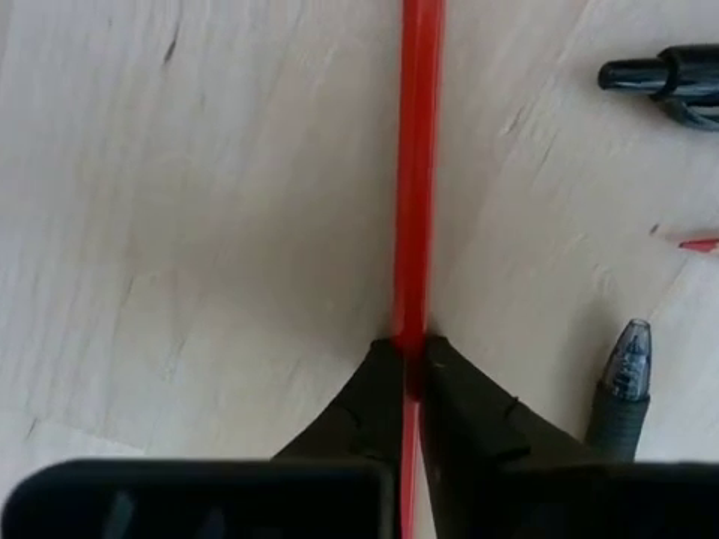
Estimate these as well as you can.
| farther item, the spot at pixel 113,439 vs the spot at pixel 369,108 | the spot at pixel 113,439 |
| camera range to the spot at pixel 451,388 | 0.076m |
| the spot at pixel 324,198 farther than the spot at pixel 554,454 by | 0.024m |
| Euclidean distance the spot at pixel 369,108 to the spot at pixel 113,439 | 0.082m |
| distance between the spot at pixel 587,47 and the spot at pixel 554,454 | 0.060m |
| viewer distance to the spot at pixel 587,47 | 0.074m |
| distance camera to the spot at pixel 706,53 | 0.073m |
